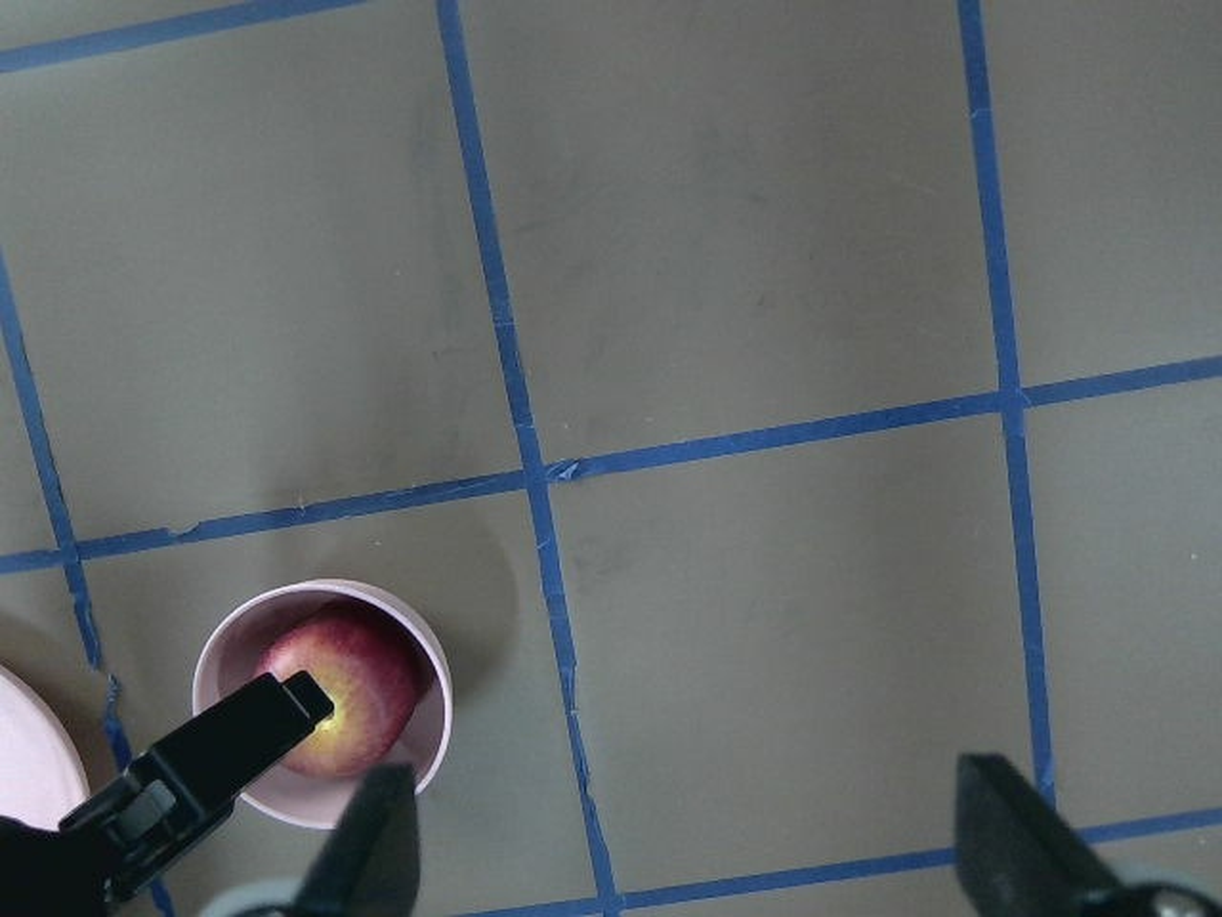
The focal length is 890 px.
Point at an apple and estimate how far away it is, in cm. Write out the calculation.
Position in the image: (354, 648)
Edges: (283, 636), (391, 744)
Size in pixels = √((391 − 283)² + (744 − 636)²) = 153 px
Actual size ≈ 6.9 cm
Depth = focal length × actual size / size in pixels = 890 × 6.9 / 153 = 40.1 cm
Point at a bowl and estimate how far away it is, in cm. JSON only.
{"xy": [302, 801], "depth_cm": 41.6}
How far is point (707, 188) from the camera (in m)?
0.41
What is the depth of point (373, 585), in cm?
44.9
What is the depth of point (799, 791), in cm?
46.3
